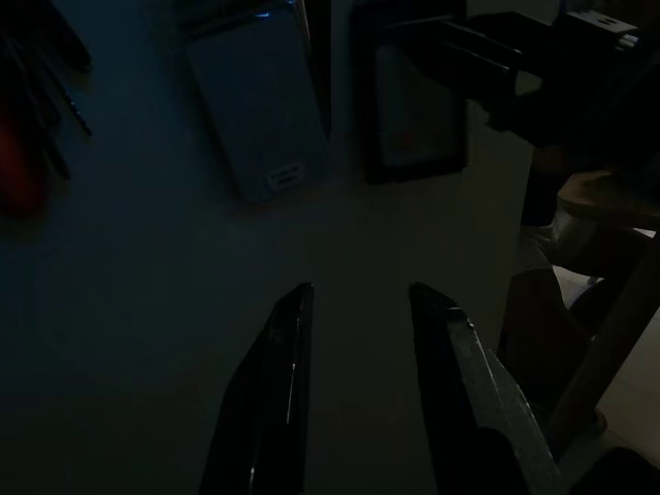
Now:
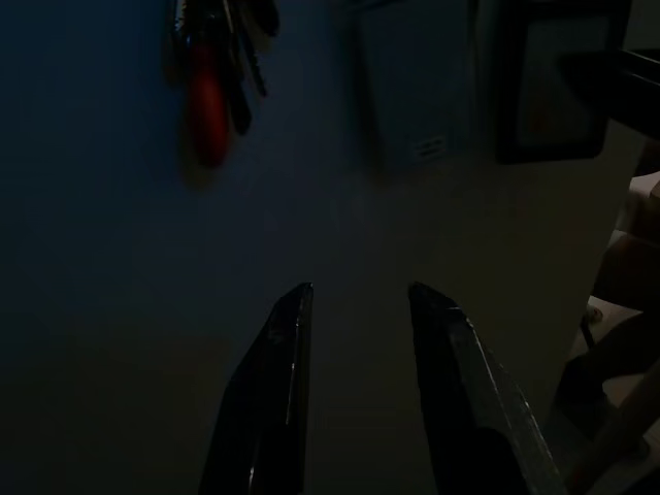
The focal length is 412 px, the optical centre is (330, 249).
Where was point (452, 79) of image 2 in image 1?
[296, 105]
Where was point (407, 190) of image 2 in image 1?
[279, 217]
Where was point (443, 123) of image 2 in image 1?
[297, 148]
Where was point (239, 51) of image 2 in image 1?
[47, 91]
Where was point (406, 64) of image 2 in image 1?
[244, 92]
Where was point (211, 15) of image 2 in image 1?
out of view
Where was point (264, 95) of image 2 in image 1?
[89, 135]
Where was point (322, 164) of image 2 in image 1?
[174, 200]
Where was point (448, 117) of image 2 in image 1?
[300, 142]
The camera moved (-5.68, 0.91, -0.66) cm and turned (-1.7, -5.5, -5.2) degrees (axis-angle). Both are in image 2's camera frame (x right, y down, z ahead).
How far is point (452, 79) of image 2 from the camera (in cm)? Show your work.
Same point in image 1: (296, 105)
Lens distortion: small
Corrected for the turn = (296, 105) rotated by (1.7, 5.5, 5.2) degrees = (349, 91)
Shift in x = 349 - 452 = -103 px
Pixels from centre = 349 - 330 = 19 px
Depth = (focal length * move right - pixels from centre * move ahead) / shift = (412 * (-5.68) - 19 * (-0.66)) / (-103) = (-2340.16 - (-12.54)) / (-103) = -2327.62 / (-103) = 22.6 cm
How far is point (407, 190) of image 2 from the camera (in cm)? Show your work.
Same point in image 1: (279, 217)
Lens distortion: small
Corrected for the turn = (279, 217) rotated by (1.7, 5.5, 5.2) degrees = (322, 202)
Shift in x = 322 - 407 = -85 px
Pixels from centre = 322 - 330 = -8 px
Depth = (focal length * move right - pixels from centre * move ahead) / shift = (412 * (-5.68) - (-8) * (-0.66)) / (-85) = (-2340.16 - 5.28) / (-85) = -2345.44 / (-85) = 27.6 cm
